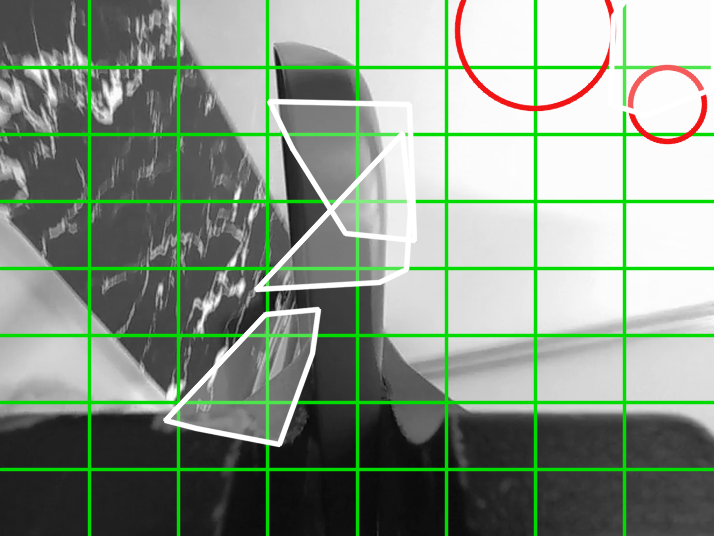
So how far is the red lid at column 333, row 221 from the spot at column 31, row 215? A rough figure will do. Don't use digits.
twenty-nine centimetres
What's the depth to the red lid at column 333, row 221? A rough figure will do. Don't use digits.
seven centimetres
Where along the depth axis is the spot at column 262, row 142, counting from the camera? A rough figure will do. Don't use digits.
fifty-nine centimetres
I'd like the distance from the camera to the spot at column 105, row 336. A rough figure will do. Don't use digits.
twenty-nine centimetres
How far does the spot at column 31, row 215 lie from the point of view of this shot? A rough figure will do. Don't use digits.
twenty-eight centimetres
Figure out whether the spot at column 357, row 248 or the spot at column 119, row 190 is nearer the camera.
the spot at column 357, row 248
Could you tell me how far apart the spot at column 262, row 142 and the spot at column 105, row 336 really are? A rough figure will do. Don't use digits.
thirty-seven centimetres
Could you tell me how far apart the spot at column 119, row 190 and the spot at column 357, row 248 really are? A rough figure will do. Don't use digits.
thirty-five centimetres
